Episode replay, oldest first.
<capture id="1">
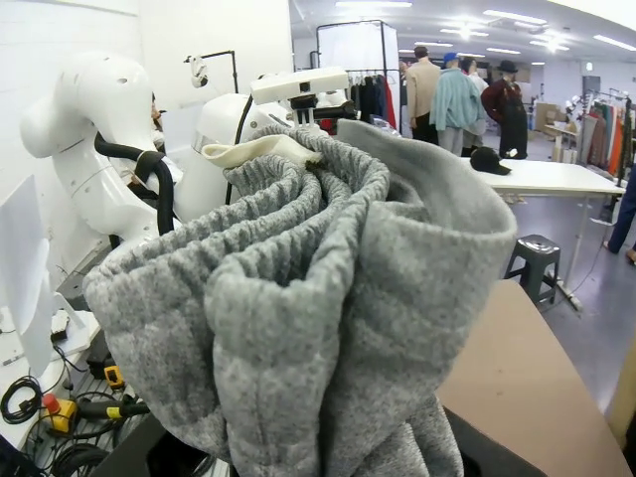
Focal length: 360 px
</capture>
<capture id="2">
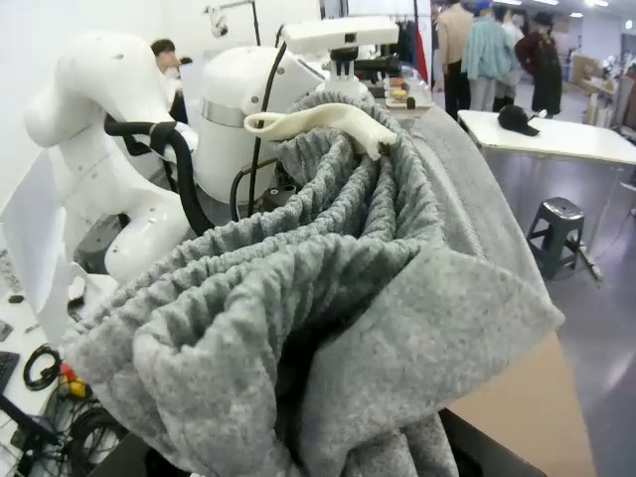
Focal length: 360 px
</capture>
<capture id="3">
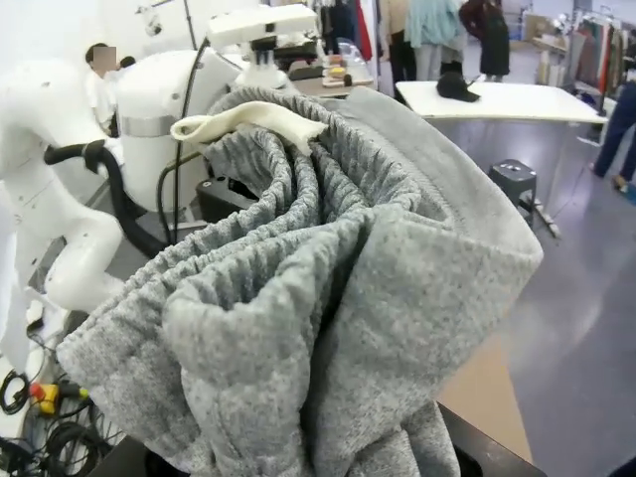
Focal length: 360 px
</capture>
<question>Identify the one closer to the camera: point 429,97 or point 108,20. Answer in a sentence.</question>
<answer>When point 429,97 and point 108,20 are compared by distance to the camera, the closer is point 429,97.</answer>
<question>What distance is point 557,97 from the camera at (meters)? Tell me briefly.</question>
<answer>Looking through the camera, point 557,97 is about 1.71 metres away.</answer>
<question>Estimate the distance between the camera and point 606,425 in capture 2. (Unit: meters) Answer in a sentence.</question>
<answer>The image puts point 606,425 in capture 2 at a depth of 1.13 metres.</answer>
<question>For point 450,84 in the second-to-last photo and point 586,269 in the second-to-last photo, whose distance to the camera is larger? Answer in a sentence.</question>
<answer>Checking point 450,84 in the second-to-last photo against point 586,269 in the second-to-last photo, the farther from the camera turns out to be point 450,84 in the second-to-last photo.</answer>
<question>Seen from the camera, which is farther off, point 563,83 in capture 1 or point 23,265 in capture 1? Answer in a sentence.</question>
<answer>Comparing point 563,83 in capture 1 with point 23,265 in capture 1, the object at greater depth is point 563,83 in capture 1.</answer>
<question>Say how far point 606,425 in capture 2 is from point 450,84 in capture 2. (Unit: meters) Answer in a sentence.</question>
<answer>A string stretched from point 606,425 in capture 2 to point 450,84 in capture 2 would measure 3.64 metres.</answer>
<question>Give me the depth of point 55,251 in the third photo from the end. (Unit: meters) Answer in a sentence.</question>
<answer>The estimated depth of point 55,251 in the third photo from the end from the camera is 2.53 metres.</answer>
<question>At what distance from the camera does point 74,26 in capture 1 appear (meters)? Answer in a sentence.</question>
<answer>The estimated depth of point 74,26 in capture 1 from the camera is 2.30 metres.</answer>
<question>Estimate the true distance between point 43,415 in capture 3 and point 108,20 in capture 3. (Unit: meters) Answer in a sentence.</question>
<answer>The 3D distance between point 43,415 in capture 3 and point 108,20 in capture 3 comes to 3.94 metres.</answer>
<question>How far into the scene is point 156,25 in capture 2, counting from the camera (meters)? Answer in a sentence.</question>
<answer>The camera is separated from point 156,25 in capture 2 by 3.12 metres.</answer>
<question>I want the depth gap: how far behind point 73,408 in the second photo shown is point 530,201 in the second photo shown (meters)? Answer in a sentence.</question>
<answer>Point 530,201 in the second photo shown is farther from the camera than point 73,408 in the second photo shown by 2.03 metres.</answer>
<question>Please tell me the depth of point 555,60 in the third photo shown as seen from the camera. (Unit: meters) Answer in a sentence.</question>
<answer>Relative to the camera, point 555,60 in the third photo shown sits at a depth of 3.86 metres.</answer>
